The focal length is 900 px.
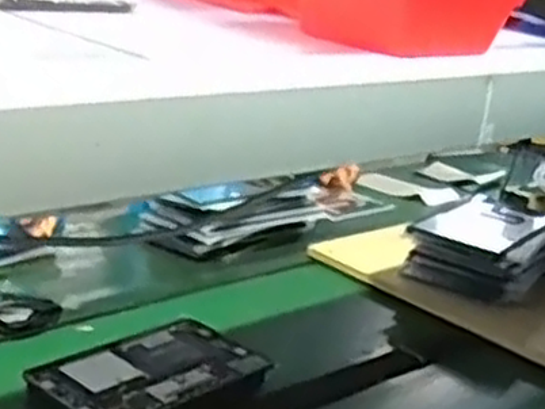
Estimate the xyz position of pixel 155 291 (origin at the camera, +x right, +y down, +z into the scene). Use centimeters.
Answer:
(-17.5, 13.1, 133.8)

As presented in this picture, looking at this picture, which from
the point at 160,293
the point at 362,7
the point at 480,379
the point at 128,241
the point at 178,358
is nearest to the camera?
the point at 362,7

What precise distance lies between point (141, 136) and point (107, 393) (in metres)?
0.656

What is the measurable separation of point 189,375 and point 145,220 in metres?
0.554

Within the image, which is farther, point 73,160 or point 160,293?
point 160,293

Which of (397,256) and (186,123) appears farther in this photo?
(397,256)

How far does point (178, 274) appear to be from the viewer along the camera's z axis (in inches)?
57.91

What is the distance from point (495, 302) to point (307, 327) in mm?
297

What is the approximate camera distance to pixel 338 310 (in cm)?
130.9

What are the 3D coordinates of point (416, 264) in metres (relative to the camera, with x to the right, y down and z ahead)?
(0.228, 0.095, 1.415)

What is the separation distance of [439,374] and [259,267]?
0.405 meters

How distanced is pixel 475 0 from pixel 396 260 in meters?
0.808

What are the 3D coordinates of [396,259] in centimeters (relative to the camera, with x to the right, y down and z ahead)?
(19.8, 8.8, 143.0)

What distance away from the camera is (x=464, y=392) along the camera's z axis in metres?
1.174

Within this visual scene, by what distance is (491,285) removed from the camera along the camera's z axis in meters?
1.363

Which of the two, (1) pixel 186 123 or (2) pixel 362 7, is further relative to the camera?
(2) pixel 362 7

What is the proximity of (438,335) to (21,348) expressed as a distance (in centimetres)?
56.0

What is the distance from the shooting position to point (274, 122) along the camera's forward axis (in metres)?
0.481

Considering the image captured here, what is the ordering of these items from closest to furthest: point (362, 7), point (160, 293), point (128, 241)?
point (362, 7)
point (160, 293)
point (128, 241)

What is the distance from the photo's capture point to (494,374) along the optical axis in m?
1.207

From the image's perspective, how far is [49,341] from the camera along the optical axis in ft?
3.738

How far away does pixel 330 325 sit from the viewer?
129.0 centimetres

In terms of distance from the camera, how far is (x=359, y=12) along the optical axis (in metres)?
0.664
